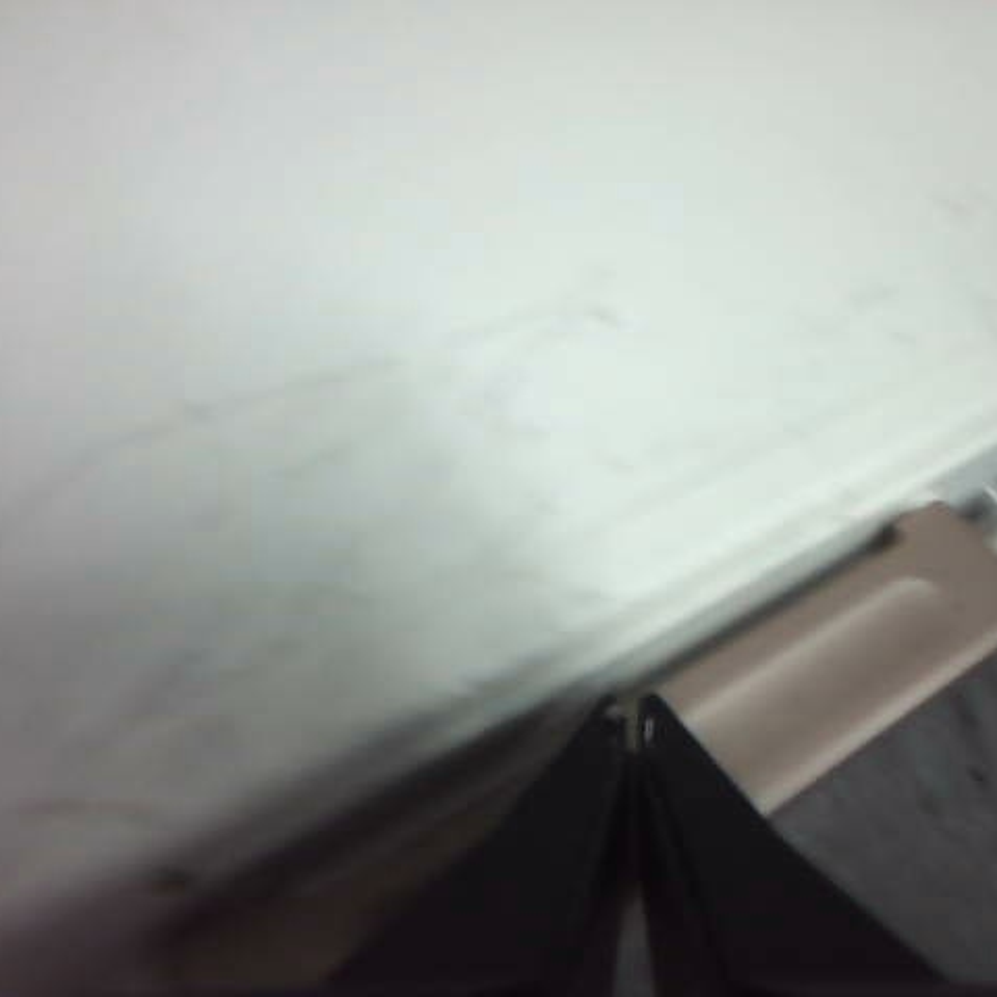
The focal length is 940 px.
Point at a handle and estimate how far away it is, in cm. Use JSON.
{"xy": [867, 655], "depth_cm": 14.3}
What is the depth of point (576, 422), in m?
0.14
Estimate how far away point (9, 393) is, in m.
0.13
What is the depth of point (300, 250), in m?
0.15
